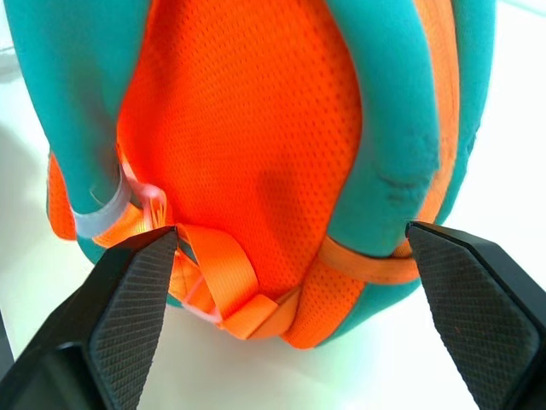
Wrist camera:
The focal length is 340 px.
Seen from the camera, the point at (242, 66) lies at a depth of 9.6 centimetres.
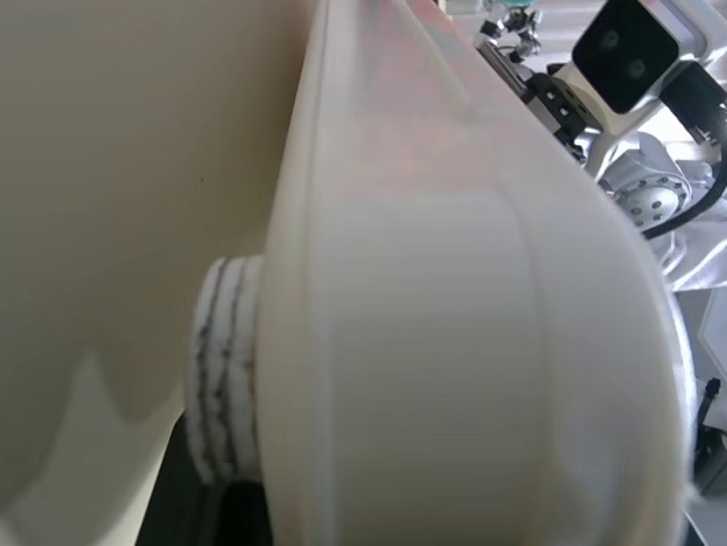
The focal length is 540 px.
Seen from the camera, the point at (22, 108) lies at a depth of 6.8 centimetres.
